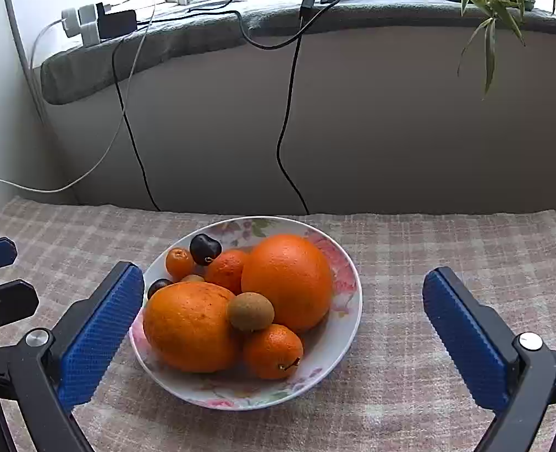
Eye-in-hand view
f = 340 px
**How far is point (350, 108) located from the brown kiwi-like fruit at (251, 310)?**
297 mm

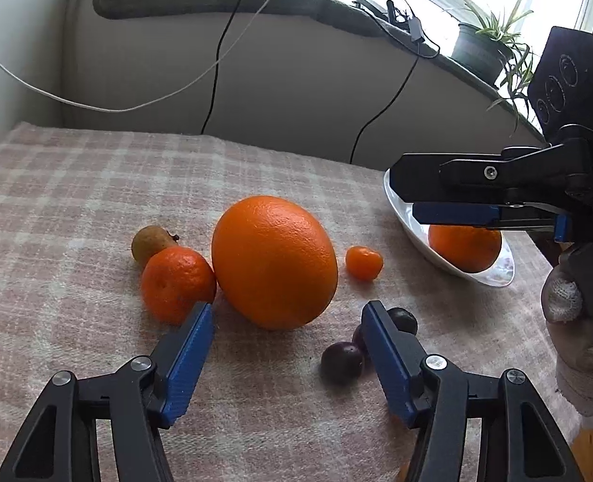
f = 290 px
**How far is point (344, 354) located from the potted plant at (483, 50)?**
658 mm

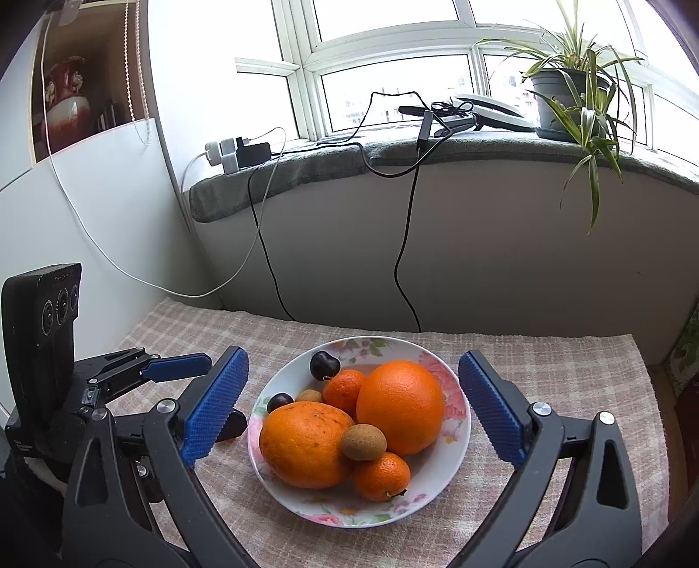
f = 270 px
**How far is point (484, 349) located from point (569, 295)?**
220 mm

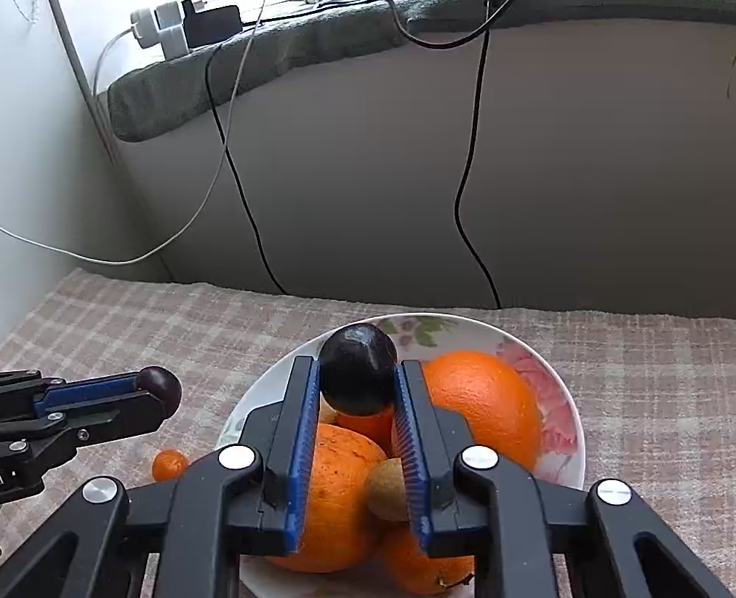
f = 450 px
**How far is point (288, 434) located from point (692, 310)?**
443 mm

